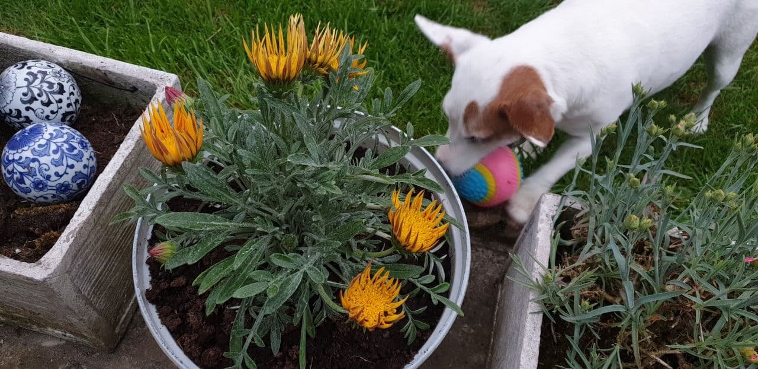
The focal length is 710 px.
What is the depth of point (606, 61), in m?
0.799
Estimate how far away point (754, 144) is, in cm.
58.1
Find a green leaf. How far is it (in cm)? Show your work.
Location: (197, 222)
Edges: (156, 219), (251, 225)
Apparent size = sqrt((251 - 156)**2 + (225 - 219)**2) = 95 px
Real size ~ 7.3 cm
Distance from the camera = focal length * real size / apparent size = 710 * 7.3 / 95 = 54.6 cm
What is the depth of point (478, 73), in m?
0.778
